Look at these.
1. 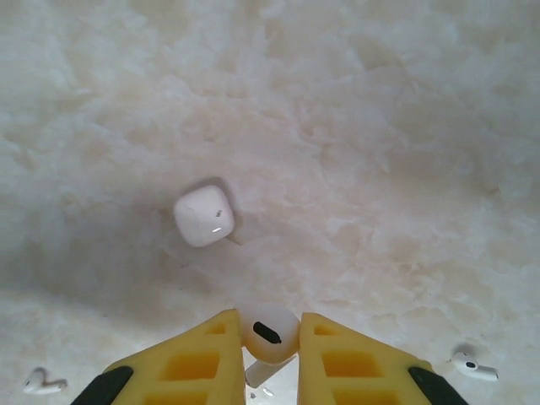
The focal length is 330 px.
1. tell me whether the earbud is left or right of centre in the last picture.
Right
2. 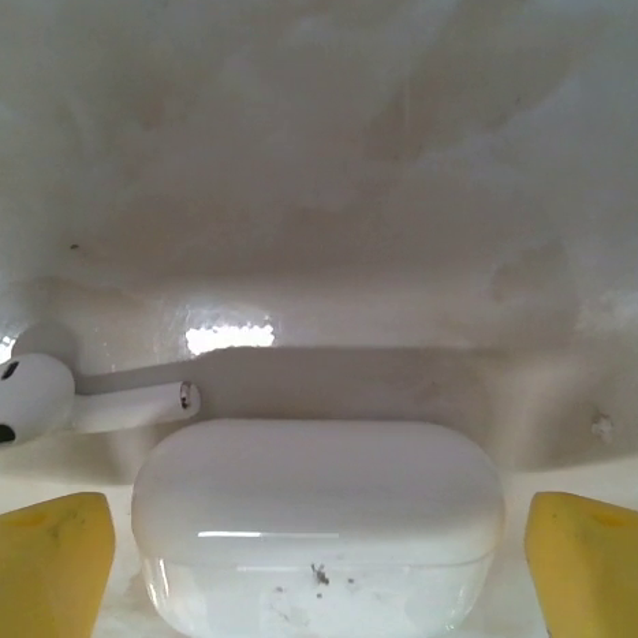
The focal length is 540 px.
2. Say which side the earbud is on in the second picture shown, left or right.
Left
